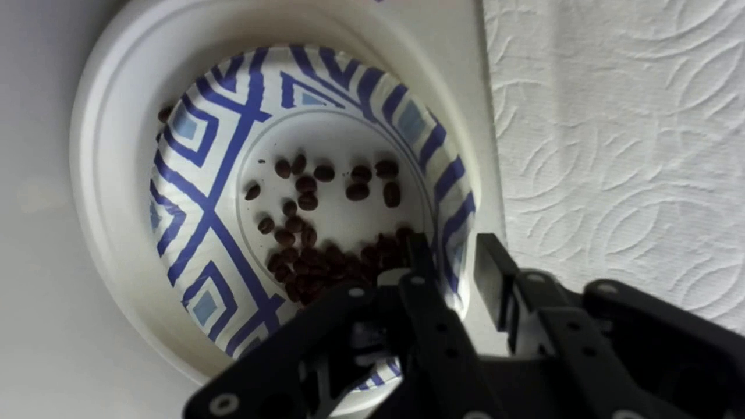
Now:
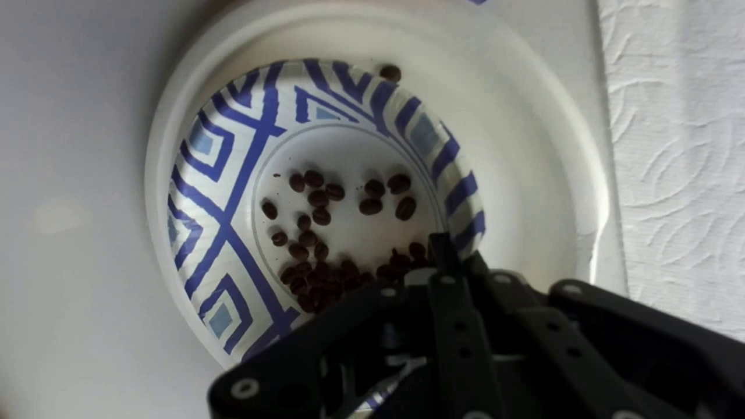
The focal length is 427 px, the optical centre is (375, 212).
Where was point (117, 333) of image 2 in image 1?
[52, 301]
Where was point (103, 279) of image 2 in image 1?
[40, 246]
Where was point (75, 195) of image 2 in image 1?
[16, 162]
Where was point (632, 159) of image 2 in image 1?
[514, 155]
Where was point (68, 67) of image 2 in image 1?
[12, 36]
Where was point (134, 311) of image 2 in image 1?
[68, 279]
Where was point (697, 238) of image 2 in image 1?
[570, 232]
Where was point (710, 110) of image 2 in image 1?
[580, 113]
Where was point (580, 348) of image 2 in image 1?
on the gripper
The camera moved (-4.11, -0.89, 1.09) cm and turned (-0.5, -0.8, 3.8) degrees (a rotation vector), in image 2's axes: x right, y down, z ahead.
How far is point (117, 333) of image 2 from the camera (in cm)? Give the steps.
In image 1: (52, 301)
Lens distortion: small
Without the rotation = (52, 301) rotated by (0.5, 0.8, -3.8) degrees = (68, 317)
Disparity in x = 68 - 117 = -49 px
Pixels from centre = 68 - 375 = -307 px
Depth = (focal length * move right - pixels from centre * move ahead) / disparity = (427 * (-4.11) - (-307) * 1.09) / (-49) = (-1754.97 - (-334.63)) / (-49) = -1420.34 / (-49) = 29.0 cm
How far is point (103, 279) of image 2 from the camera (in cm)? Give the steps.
In image 1: (40, 246)
Lens distortion: small
Without the rotation = (40, 246) rotated by (0.5, 0.8, -3.8) degrees = (53, 264)
Disparity in x = 53 - 103 = -50 px
Pixels from centre = 53 - 375 = -322 px
Depth = (focal length * move right - pixels from centre * move ahead) / disparity = (427 * (-4.11) - (-322) * 1.09) / (-50) = (-1754.97 - (-350.98)) / (-50) = -1403.99 / (-50) = 28.1 cm
